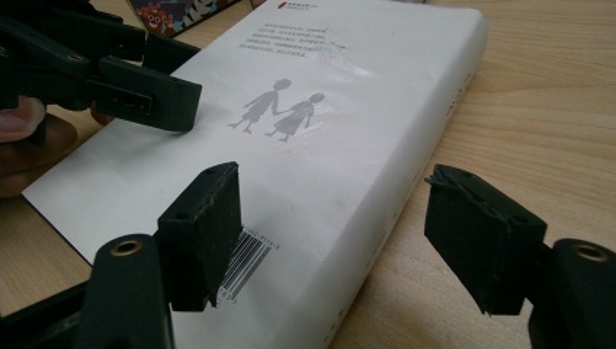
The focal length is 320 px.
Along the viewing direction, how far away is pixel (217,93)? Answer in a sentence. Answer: In this image, the depth of pixel (217,93) is roughly 17 centimetres.
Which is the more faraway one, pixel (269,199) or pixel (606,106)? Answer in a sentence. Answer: Of pixel (269,199) and pixel (606,106), the more remote from the camera is pixel (606,106).
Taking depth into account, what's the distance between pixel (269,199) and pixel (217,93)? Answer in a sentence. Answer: The Euclidean distance from pixel (269,199) to pixel (217,93) measures 9 centimetres.
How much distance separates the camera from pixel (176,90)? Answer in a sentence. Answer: The camera is separated from pixel (176,90) by 14 centimetres.
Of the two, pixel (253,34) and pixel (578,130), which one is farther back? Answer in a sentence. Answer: In terms of distance to the camera, between pixel (253,34) and pixel (578,130) the larger belongs to pixel (253,34).
